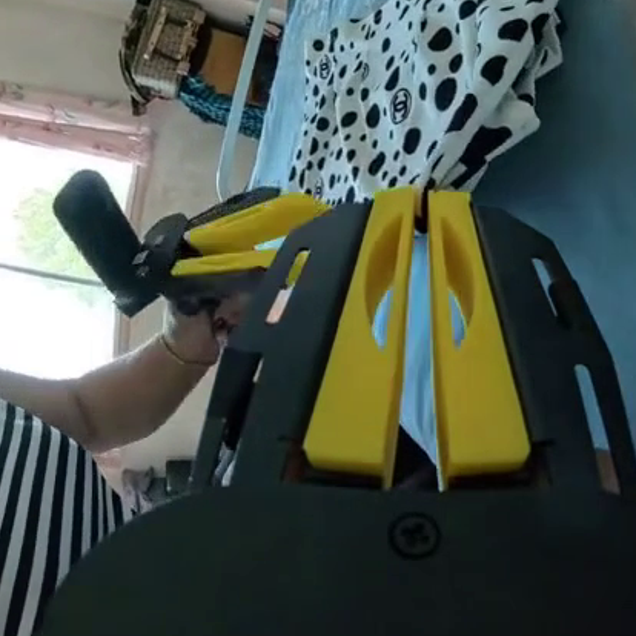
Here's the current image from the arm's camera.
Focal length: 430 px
> does the camera sit more than 0.026 meters from pixel <629, 509>
True or false?
True
> Pick the farther one: pixel <143, 492> or pixel <635, 308>.
Pixel <143, 492>
> What is the true 3D distance from pixel <629, 509> to pixel <254, 128>? [metres]
Approximately 3.181 meters
